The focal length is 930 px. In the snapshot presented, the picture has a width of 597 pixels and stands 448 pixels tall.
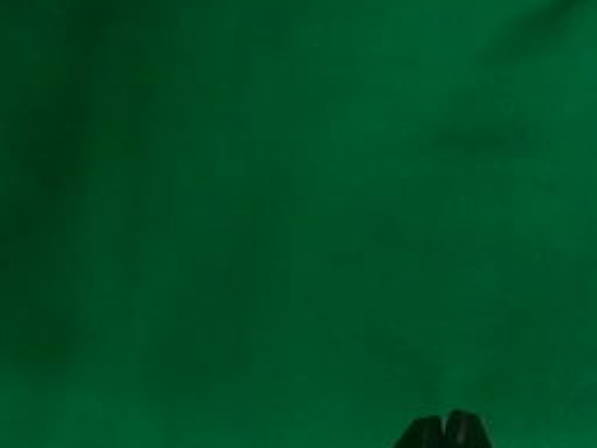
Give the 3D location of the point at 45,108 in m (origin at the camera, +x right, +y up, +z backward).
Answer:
(-0.045, 0.020, -0.182)

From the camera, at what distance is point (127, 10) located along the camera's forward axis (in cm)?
17.7

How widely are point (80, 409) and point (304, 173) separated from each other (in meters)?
0.065

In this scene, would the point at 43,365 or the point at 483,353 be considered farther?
the point at 43,365

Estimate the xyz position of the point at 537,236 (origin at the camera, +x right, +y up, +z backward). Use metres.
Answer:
(0.043, -0.002, -0.163)

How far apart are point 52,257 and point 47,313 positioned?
0.43 inches

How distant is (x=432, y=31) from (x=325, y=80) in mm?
21

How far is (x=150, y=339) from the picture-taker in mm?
183

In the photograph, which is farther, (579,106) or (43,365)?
(43,365)

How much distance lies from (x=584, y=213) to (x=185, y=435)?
3.46 inches

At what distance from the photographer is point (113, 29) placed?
17.8 cm

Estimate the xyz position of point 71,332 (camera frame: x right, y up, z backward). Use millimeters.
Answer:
(-43, -21, -186)

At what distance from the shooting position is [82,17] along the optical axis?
179 mm

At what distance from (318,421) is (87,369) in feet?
0.151

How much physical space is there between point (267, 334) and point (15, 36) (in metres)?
0.070

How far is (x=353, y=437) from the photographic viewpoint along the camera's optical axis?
0.570 ft

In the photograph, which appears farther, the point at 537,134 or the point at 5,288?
the point at 5,288

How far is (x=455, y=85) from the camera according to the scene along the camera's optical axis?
16.7 cm

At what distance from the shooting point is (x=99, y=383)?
18.7 centimetres

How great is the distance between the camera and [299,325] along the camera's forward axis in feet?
0.575

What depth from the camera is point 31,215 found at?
0.184m
